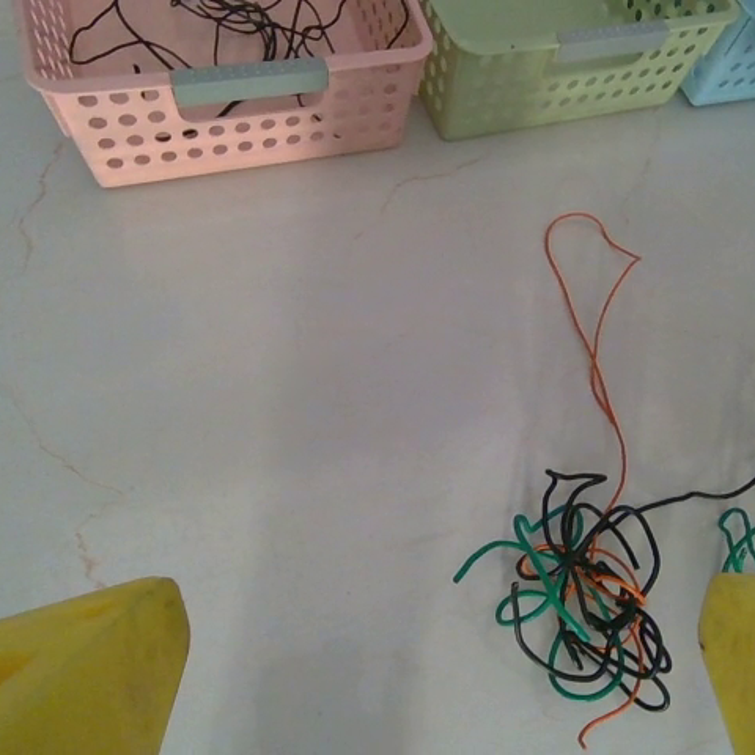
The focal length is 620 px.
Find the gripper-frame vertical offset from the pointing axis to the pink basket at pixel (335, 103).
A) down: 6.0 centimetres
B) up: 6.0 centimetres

B)

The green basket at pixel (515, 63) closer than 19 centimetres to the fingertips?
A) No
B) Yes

A)

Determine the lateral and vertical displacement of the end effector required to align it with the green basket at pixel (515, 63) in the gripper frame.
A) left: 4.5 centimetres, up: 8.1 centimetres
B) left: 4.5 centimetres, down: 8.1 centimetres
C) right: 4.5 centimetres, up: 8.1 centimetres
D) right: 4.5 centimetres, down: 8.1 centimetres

C)

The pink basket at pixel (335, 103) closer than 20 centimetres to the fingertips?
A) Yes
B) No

B)

